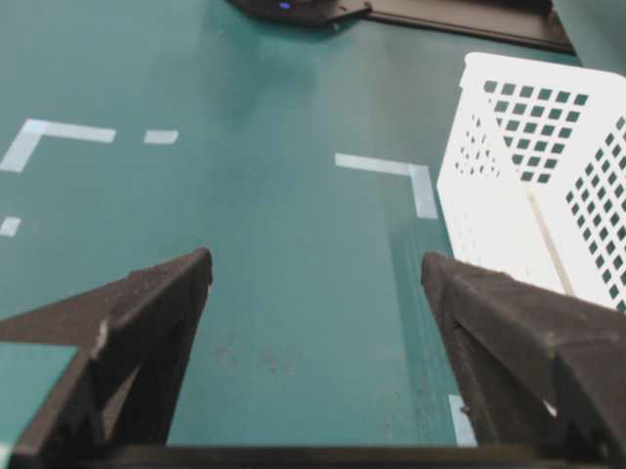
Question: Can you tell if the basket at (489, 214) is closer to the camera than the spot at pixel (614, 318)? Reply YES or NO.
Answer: NO

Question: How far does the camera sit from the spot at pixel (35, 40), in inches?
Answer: 24.8

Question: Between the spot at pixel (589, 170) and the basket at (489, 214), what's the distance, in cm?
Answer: 22.5

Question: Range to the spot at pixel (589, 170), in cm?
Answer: 60.4

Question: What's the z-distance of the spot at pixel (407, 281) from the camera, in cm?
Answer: 47.5

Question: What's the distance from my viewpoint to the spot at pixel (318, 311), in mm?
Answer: 440

